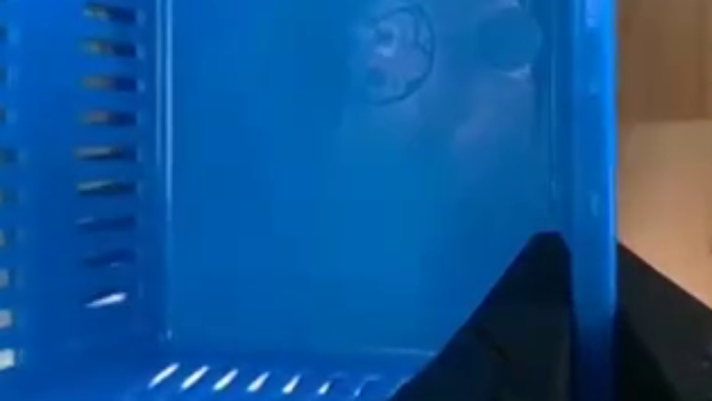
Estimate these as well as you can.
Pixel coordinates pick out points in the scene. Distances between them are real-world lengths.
Straight-line distance, point [529, 336] to point [266, 55]: 13.5 cm.
Of point [198, 282] and point [338, 388], the one with the larger depth is point [198, 282].
The depth of point [622, 291] is 8.0 cm.
Between point [23, 80] and point [529, 336], the one closer to the camera is point [529, 336].
The z-distance from the camera to point [14, 26] is 16.9 cm.
The 3D distance between point [338, 388] and point [23, 80] comes to 9.5 cm.
